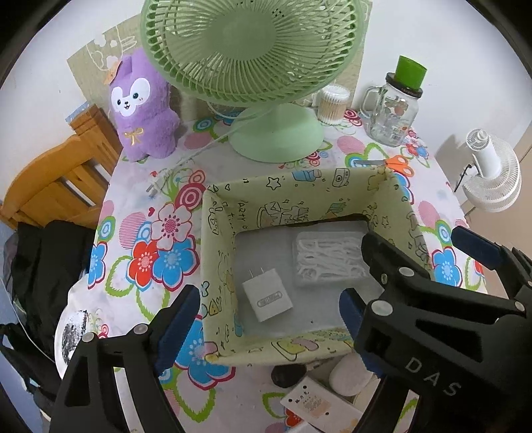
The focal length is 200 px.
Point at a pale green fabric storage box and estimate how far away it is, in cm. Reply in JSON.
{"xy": [220, 266], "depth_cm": 17.1}
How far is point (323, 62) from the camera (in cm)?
13.9
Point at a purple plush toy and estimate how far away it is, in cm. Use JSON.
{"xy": [141, 109], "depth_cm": 24.7}
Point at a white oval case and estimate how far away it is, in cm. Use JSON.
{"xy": [349, 376], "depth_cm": 17.3}
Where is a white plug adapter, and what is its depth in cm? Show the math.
Position in the image: (268, 294)
Edge pixels: (257, 275), (276, 314)
Apparent span = sqrt((276 - 257)^2 + (314 - 275)^2) = 43 px
True span: about 4.5 cm
Depth = focal length * true span / apparent span = 200 * 4.5 / 43 = 20.9 cm
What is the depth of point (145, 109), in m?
0.251
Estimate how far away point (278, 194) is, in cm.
19.4
